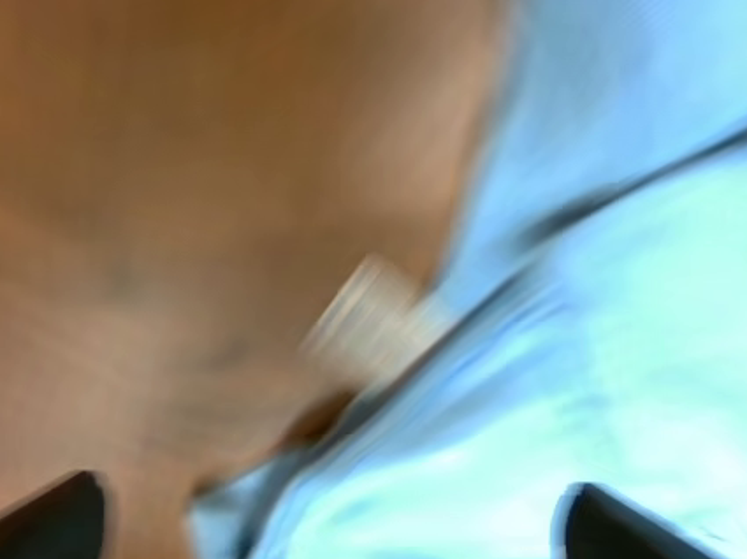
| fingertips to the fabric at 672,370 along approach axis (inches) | 3.1 |
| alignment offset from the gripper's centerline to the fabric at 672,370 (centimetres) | right: 10.3 / down: 2.4 |
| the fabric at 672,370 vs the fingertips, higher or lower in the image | higher |
